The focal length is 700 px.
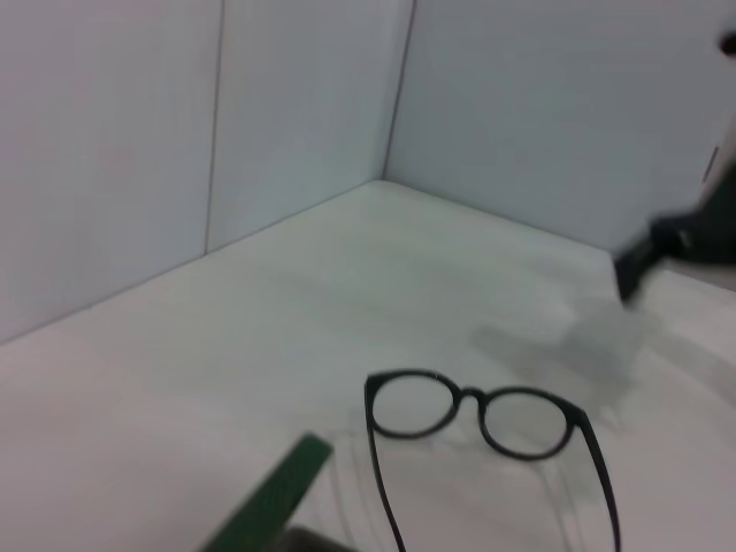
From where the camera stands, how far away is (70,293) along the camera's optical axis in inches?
20.69

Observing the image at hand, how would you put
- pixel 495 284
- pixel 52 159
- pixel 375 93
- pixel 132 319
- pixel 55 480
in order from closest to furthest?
1. pixel 55 480
2. pixel 52 159
3. pixel 132 319
4. pixel 495 284
5. pixel 375 93

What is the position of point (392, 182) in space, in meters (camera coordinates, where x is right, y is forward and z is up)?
(0.045, 0.977, 0.136)

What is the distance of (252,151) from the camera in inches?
26.48

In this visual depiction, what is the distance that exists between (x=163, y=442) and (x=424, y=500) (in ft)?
0.54

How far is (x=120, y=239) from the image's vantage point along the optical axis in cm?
55.2

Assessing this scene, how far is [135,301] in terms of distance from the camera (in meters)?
0.57

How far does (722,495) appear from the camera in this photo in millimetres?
481

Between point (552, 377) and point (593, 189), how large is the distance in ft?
1.19

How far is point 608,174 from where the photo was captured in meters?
0.85

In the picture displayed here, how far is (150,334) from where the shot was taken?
53.6 cm

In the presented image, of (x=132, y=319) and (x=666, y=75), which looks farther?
(x=666, y=75)

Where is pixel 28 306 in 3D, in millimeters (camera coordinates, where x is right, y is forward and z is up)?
(-232, 494, -19)

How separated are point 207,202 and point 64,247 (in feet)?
0.52

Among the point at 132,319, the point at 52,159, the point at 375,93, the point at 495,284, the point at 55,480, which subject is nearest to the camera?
the point at 55,480

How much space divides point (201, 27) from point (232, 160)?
0.13 m

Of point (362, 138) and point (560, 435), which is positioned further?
point (362, 138)

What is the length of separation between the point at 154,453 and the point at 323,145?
0.46 metres

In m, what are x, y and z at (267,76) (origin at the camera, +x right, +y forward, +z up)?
(-0.086, 0.651, 0.188)

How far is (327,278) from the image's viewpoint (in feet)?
2.21

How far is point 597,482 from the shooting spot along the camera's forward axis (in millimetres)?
470

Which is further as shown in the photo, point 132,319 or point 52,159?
point 132,319

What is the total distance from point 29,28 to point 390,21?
0.51 m
